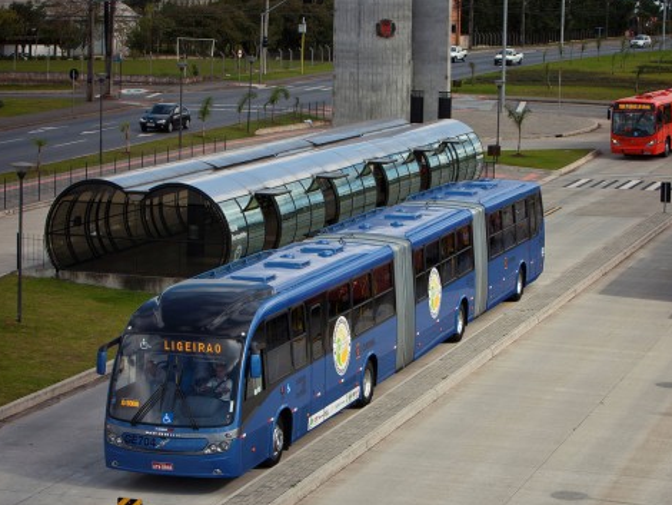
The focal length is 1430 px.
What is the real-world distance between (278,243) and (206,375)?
19.0 meters

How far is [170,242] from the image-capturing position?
4086 centimetres

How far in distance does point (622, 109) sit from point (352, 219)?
4299 cm

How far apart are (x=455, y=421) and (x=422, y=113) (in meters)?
51.9

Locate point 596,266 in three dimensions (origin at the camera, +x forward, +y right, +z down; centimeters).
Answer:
(4583, 836, 46)

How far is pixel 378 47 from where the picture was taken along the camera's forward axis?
78261 mm

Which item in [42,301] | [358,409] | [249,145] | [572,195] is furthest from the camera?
[249,145]

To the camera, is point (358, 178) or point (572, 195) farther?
point (572, 195)

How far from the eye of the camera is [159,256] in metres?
41.1

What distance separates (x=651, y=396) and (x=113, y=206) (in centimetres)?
1774

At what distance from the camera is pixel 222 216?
131ft

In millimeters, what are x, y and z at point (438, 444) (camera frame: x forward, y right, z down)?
(26692, 1899, 3558)

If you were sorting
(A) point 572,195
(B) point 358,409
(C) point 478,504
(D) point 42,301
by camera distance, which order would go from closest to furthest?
(C) point 478,504 < (B) point 358,409 < (D) point 42,301 < (A) point 572,195

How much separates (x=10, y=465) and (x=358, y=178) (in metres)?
24.1

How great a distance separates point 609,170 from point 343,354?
46.5 metres

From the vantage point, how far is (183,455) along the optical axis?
23349 mm

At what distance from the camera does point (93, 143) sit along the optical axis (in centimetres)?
7680

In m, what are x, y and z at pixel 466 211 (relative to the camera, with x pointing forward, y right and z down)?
(36.62, 3.35, -1.06)

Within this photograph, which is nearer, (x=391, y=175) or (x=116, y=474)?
(x=116, y=474)

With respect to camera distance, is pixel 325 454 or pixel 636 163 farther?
pixel 636 163

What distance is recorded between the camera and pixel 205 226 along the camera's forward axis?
40.5m

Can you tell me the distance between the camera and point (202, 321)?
77.9ft

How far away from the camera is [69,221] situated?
41994 mm
